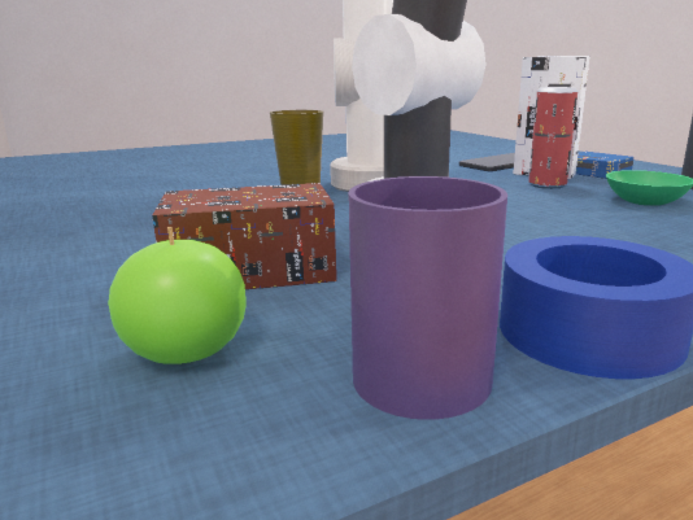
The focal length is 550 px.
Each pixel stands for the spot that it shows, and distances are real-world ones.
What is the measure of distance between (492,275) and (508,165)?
0.688 m

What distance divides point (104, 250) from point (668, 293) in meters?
0.476

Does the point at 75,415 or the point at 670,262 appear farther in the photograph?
the point at 670,262

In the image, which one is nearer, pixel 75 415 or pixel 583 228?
pixel 75 415

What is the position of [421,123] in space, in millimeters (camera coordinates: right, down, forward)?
(78, -142, 570)

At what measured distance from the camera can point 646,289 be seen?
0.969 feet

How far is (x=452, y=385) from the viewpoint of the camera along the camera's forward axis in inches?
10.43

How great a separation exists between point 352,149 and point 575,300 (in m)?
0.511

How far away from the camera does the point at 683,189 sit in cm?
62.7

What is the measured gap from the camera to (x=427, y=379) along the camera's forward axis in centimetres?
26.3

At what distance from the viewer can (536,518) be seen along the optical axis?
1.189 m

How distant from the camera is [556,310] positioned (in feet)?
0.993

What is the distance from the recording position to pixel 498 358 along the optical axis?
32.4 cm

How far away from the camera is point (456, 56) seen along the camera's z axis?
0.551 metres

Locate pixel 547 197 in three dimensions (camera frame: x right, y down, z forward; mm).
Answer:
(262, -82, 705)

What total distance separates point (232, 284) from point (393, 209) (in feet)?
0.395

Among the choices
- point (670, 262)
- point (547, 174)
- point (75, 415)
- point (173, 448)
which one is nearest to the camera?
point (173, 448)
